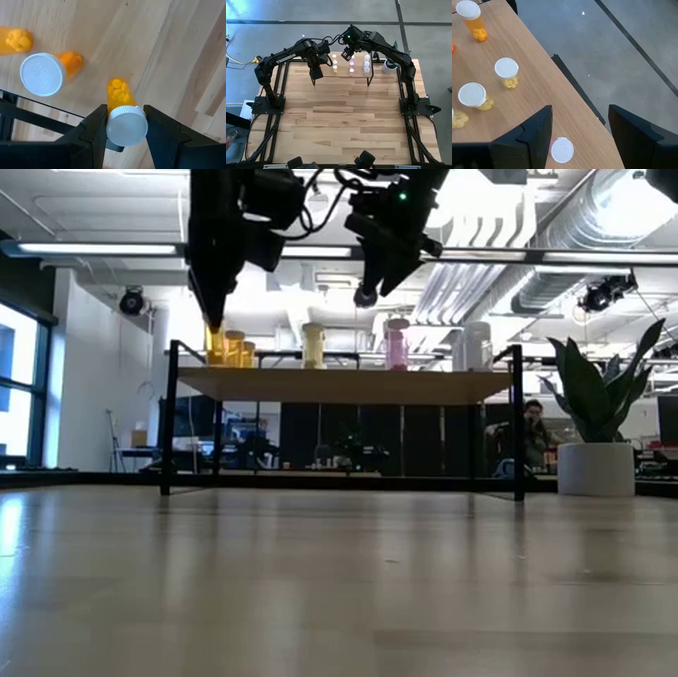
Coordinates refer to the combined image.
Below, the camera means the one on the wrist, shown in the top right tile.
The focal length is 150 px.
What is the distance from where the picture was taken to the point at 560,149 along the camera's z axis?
0.558 ft

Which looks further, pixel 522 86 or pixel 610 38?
pixel 610 38

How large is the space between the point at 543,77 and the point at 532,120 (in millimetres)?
179

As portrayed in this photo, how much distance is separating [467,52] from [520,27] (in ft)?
0.32

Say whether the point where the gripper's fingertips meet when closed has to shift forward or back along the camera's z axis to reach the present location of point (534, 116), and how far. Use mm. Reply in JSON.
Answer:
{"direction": "back", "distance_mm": 23}

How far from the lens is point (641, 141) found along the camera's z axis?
0.07m

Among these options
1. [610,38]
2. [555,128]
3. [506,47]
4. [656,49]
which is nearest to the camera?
[555,128]

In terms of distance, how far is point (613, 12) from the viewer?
1.73 m

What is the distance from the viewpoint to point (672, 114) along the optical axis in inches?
59.12

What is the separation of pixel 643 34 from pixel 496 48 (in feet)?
6.18

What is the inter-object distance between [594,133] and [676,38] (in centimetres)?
222.4

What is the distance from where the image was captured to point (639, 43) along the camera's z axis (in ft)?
5.51

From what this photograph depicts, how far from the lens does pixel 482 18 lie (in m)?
0.26

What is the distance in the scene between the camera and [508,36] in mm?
263

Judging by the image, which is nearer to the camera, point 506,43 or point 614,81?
point 506,43

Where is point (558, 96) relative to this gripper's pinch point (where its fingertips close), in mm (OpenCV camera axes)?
(-23, 1, 143)

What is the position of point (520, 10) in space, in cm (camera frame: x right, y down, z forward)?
(-42.6, -70.4, 144.9)

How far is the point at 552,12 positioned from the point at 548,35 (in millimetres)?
278

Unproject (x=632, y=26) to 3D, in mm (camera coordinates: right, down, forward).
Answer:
(782, -673, 1737)

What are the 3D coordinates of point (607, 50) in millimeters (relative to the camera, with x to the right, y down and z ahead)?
(430, -347, 1542)

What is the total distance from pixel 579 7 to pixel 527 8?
552 mm

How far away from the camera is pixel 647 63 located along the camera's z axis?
1.62m

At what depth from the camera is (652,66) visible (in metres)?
1.63

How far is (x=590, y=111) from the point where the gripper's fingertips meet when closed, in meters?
0.15

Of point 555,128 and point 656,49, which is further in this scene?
point 656,49

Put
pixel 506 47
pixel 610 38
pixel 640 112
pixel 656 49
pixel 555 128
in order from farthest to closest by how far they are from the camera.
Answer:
pixel 656 49 → pixel 610 38 → pixel 640 112 → pixel 506 47 → pixel 555 128

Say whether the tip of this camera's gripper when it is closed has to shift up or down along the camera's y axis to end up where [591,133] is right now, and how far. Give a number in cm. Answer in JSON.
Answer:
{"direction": "down", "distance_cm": 6.1}
